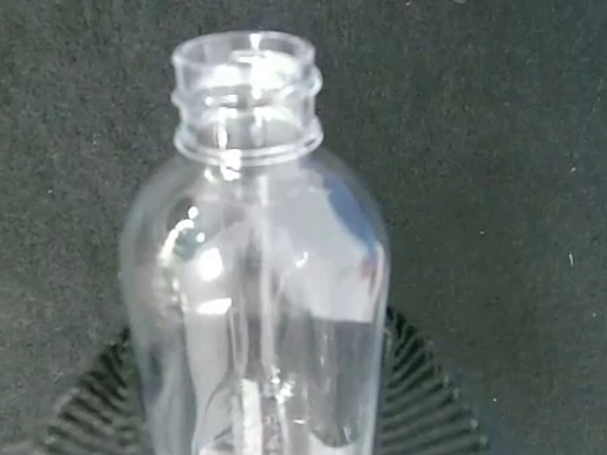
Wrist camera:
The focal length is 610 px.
<question>What is the distance between the camera and the point at (x=506, y=178)? Roughly is fine.</question>
<answer>19 cm</answer>
<question>Estimate how far the point at (x=428, y=187) lies from the point at (x=525, y=194) in the physical scene. Roughly is fine.</question>
<answer>3 cm</answer>
<question>Please tell me the depth of the point at (x=485, y=3) as seen from the camera. Roughly is fine.</question>
<answer>18 cm</answer>
<question>what depth is the point at (x=428, y=187) at
Roughly is fine.</question>
<answer>18 cm</answer>
<question>How much distance separates the camera from the point at (x=525, y=194)? Roughly is fine.</question>
<answer>19 cm</answer>
<question>Give me the depth of the point at (x=84, y=354). Roughly is fine.</question>
<answer>18 cm</answer>
